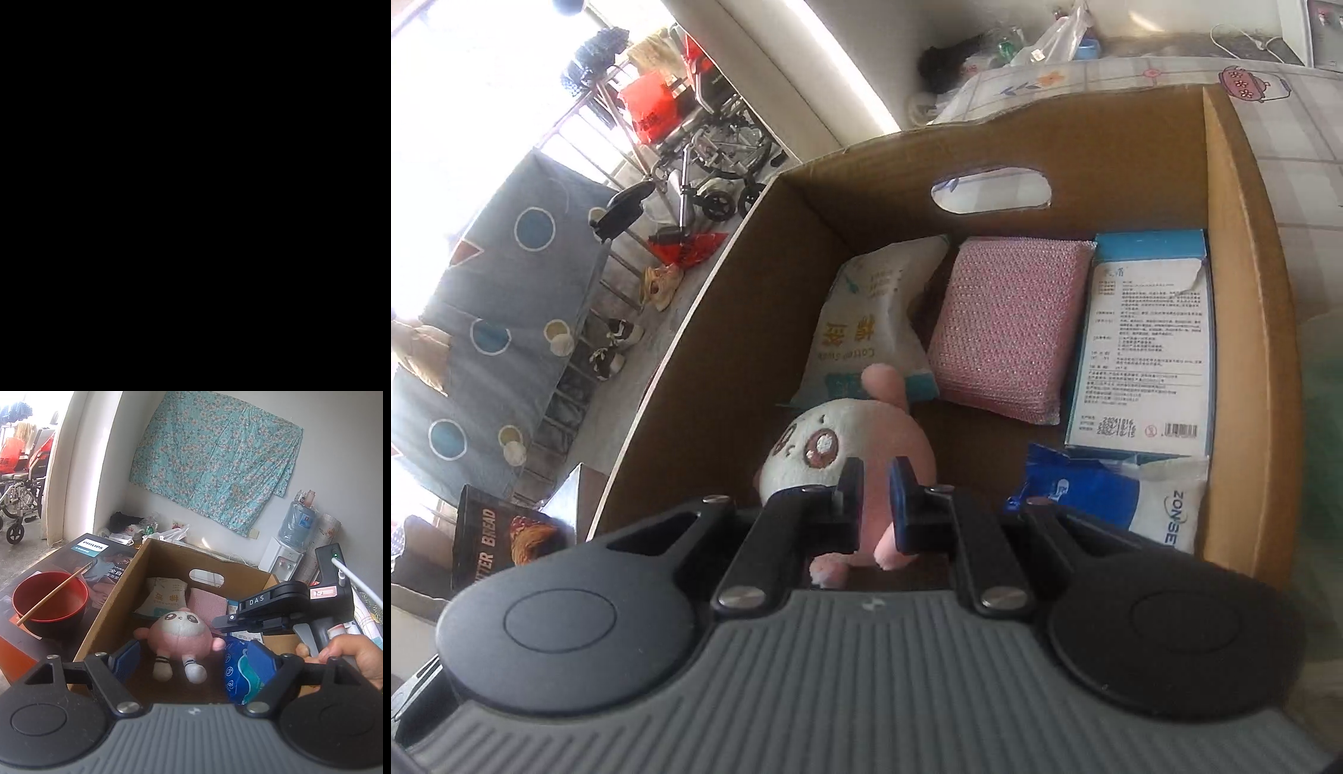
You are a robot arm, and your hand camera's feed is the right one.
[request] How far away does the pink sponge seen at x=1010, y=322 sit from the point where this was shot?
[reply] 0.233m.
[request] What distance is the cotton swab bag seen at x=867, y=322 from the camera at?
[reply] 0.289m.
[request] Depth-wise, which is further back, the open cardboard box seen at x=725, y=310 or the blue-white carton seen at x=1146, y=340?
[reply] The open cardboard box.
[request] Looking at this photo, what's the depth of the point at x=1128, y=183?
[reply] 0.214m.
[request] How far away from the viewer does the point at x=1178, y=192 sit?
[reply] 0.197m.
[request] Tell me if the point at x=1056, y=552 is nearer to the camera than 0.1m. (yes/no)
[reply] Yes.
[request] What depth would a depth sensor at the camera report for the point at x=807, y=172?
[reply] 0.322m.
